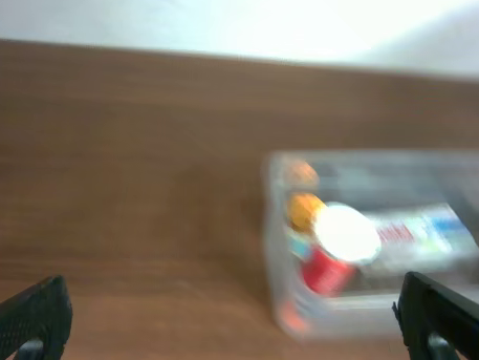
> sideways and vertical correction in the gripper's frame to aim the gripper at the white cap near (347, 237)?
64 mm right and 48 mm down.
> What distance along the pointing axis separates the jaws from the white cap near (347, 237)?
89 mm.
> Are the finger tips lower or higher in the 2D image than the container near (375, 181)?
Lower.
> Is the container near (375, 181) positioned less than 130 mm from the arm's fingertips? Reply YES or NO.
NO.
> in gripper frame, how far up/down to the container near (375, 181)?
77 mm down.
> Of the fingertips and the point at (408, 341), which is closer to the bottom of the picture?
The point at (408, 341).
